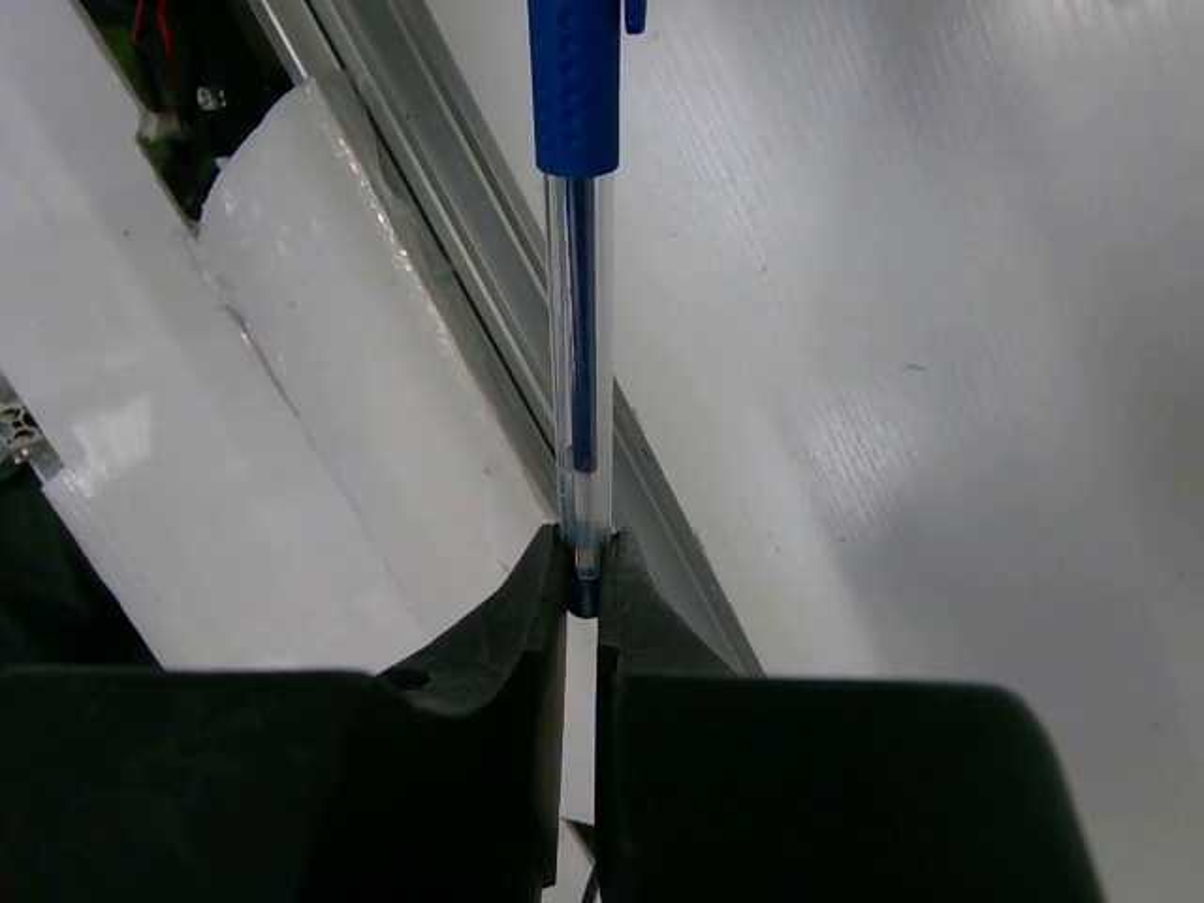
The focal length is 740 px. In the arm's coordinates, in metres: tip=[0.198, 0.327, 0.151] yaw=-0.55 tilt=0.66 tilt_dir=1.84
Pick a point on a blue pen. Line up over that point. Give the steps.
Blue pen: at (574, 32)
Where the gripper would land: (800, 357)
Gap right in the picture ~ 0.014 m, ignoring height (the point only appears left of the landing spot because of the viewpoint)
Gap up in the picture ~ 0.088 m
Picture right, in the arm's axes = (cos(yaw), sin(yaw)) = (cos(-0.55), sin(-0.55)) = (0.853, -0.523)
Picture up, in the arm's axes = (-sin(yaw), cos(yaw)) = (0.523, 0.853)
Move = gap right * picture right + gap up * picture up = 0.014 * (0.853, -0.523) + 0.088 * (0.523, 0.853) = (0.058, 0.068) m
Goal = tip + move = (0.198, 0.327) + (0.058, 0.068) = (0.256, 0.395) m
Length of the move = sqrt(0.058**2 + 0.068**2) = 0.089 m
Lined up before moving (within 0.02 m)? 0.089 >= 0.02, so no
